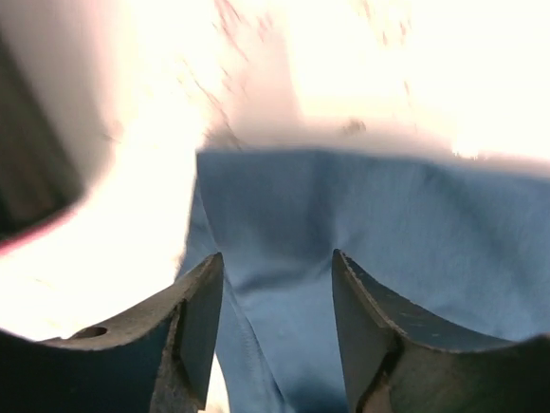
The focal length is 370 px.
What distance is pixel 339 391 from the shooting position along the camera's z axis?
0.22m

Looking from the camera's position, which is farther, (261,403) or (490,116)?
(261,403)

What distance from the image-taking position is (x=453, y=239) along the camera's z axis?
17.5 centimetres

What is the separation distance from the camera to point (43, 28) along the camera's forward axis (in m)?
0.16

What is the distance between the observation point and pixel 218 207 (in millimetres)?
182

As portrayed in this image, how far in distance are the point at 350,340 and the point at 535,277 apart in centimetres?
12.2

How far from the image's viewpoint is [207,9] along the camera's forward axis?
0.15 metres

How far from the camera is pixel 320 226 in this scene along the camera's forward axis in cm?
18.2

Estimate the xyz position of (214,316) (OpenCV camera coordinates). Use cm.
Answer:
(-2.1, 3.9, 13.0)

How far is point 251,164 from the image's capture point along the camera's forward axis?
0.17 m

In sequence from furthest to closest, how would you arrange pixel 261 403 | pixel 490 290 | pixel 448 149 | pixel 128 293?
pixel 261 403 > pixel 128 293 > pixel 490 290 > pixel 448 149

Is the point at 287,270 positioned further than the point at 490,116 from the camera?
Yes

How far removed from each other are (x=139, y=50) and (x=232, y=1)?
4.6 cm

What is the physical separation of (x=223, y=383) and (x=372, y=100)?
186mm

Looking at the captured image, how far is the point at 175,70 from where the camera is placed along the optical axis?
0.16m

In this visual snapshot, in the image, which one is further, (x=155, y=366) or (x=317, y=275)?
(x=317, y=275)

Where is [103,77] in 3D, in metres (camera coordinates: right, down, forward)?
(-0.077, -0.058, 0.168)

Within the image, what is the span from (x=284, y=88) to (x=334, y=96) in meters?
0.02

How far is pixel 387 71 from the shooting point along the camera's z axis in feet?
0.50

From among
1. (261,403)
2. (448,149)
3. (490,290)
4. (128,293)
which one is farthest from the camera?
(261,403)

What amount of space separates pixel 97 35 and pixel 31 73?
3.8 centimetres

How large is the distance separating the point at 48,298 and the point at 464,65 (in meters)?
0.25

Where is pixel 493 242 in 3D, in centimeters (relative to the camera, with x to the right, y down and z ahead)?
(10.3, 1.7, 17.3)
